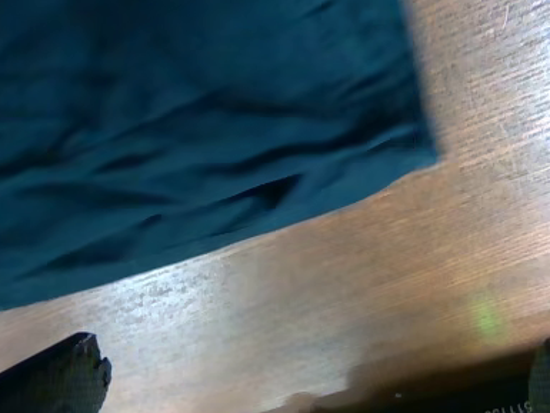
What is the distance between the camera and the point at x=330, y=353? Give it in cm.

Roughly 25.5 cm.

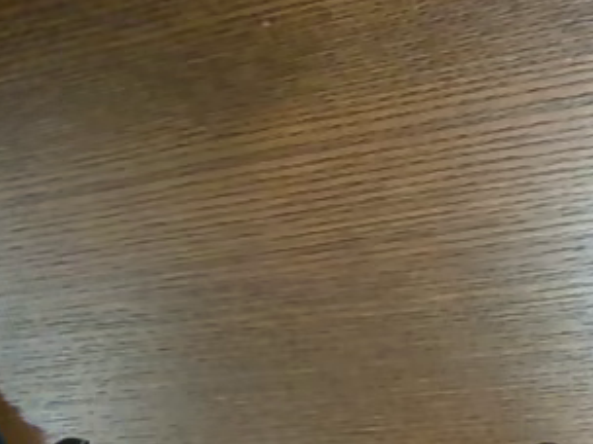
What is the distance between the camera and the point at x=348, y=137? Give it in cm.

Roughly 15.0 cm.

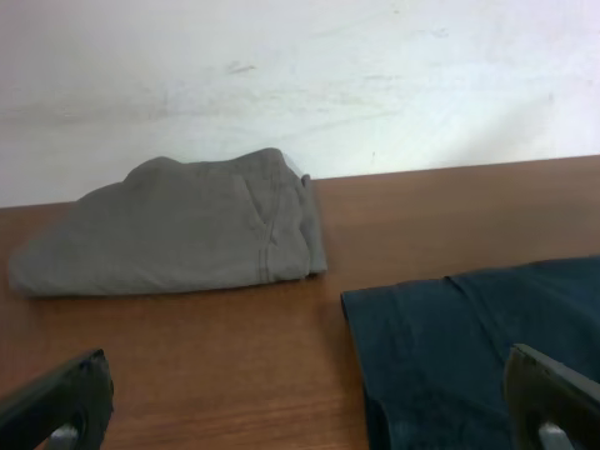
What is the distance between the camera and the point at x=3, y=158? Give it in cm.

Roughly 59.5 cm.

